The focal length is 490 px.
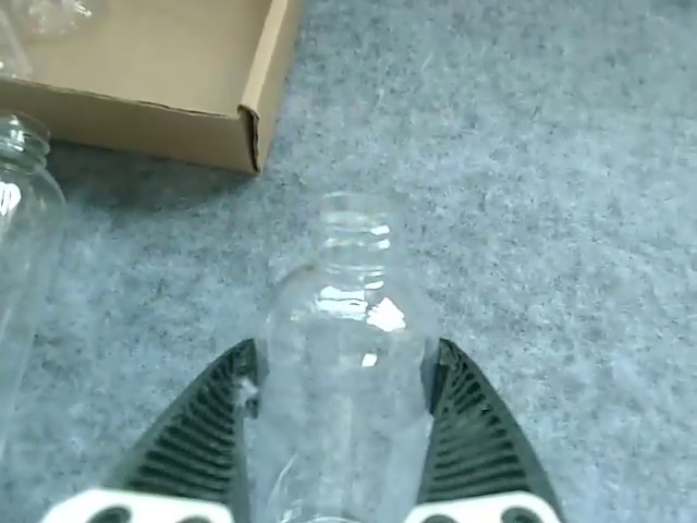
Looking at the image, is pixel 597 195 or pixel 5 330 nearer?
pixel 5 330

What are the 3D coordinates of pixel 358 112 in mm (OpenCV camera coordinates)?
(-1, -64, 211)

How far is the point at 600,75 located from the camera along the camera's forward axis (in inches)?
9.16

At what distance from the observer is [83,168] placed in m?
0.188

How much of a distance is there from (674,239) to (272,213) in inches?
6.53

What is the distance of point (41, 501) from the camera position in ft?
0.487

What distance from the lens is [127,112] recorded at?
164 mm

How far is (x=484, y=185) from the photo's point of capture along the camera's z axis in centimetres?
20.5

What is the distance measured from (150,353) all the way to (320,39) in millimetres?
153

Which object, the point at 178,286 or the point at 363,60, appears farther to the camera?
the point at 363,60

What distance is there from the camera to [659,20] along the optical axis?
0.821 ft

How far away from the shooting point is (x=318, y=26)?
22.6 cm

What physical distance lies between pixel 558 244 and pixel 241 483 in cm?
15.9

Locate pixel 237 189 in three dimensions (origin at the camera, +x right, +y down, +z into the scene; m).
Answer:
(-0.048, -0.029, 0.192)

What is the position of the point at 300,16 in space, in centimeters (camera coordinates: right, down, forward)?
(-2.7, -11.1, 22.2)

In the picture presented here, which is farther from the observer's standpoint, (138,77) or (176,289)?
(138,77)

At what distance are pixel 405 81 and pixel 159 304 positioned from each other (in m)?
0.140

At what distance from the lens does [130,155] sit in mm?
192

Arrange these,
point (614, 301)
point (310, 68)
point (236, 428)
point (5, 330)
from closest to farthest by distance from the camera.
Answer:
point (236, 428), point (5, 330), point (614, 301), point (310, 68)

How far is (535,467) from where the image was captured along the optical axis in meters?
0.082

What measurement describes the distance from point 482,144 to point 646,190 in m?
0.073

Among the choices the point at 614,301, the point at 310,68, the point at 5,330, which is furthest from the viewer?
the point at 310,68

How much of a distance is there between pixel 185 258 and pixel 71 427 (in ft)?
0.214
